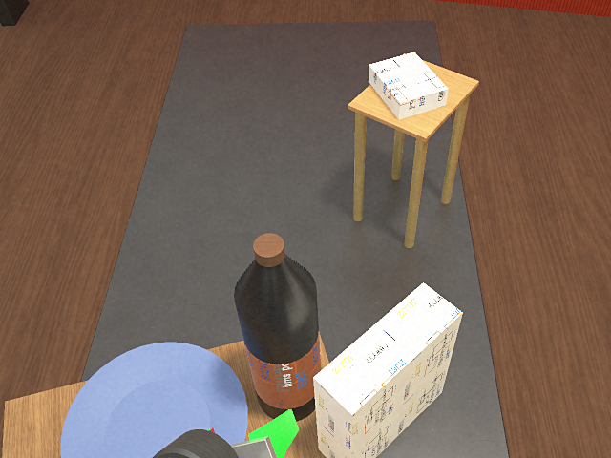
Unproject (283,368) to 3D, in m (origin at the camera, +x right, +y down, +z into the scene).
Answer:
(-0.025, 0.157, 0.705)

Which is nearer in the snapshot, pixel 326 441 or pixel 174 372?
pixel 326 441

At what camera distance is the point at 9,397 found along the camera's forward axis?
189.1 cm

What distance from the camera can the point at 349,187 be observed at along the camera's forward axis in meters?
1.086

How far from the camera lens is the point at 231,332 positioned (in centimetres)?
90.7

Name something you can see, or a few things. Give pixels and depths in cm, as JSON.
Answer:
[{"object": "bottle", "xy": [280, 328], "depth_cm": 64.1}]

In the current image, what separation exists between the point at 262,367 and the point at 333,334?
204 millimetres

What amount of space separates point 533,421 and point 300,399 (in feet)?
4.055

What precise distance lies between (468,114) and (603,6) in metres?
1.041

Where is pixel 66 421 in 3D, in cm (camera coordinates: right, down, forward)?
(-30.8, 24.8, 81.0)

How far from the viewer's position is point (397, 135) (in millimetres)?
1016

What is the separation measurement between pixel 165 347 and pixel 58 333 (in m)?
1.314

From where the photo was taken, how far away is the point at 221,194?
3.575 ft

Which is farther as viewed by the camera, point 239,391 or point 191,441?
point 239,391

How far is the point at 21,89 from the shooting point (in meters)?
2.906

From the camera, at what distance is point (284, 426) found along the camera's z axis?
47.2cm

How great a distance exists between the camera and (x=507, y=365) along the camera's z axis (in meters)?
1.884
